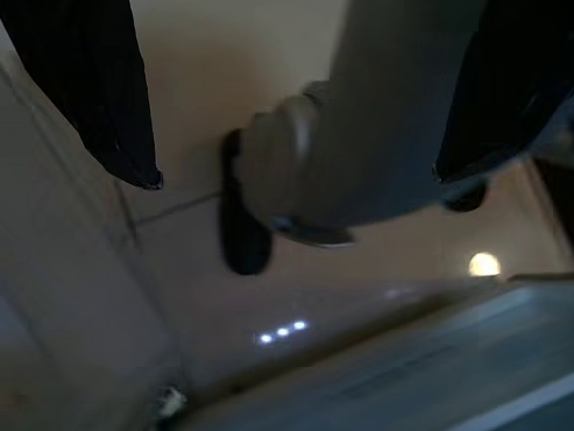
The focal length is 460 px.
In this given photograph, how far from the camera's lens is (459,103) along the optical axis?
103mm

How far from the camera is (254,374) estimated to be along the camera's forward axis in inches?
22.65

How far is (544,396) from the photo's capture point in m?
0.333

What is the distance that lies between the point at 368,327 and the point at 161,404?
0.938 ft

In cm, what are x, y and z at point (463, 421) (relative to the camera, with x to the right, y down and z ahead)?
(12.6, 14.6, 32.7)

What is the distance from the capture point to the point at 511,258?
0.684m

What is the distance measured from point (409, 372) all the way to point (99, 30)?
454mm

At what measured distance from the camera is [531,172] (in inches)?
27.72

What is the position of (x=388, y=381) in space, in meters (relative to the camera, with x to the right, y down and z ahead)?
(0.100, 0.164, 0.453)

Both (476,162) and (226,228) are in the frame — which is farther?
(226,228)

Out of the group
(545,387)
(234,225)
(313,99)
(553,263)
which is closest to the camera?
(313,99)

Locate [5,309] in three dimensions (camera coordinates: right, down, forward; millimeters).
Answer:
(-157, 52, 245)

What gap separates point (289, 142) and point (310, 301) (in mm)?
390

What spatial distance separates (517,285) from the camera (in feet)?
1.900

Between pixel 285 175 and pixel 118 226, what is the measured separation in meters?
0.365

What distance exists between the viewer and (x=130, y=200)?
572 mm

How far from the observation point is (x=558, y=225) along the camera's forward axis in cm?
69.8

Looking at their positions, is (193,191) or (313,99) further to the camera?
(193,191)

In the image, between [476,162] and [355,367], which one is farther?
[355,367]

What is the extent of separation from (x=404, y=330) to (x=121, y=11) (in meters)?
0.540

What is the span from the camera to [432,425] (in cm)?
33.8

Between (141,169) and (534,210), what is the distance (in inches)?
28.18

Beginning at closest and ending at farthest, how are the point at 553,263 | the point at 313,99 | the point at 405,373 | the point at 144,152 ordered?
1. the point at 144,152
2. the point at 313,99
3. the point at 405,373
4. the point at 553,263
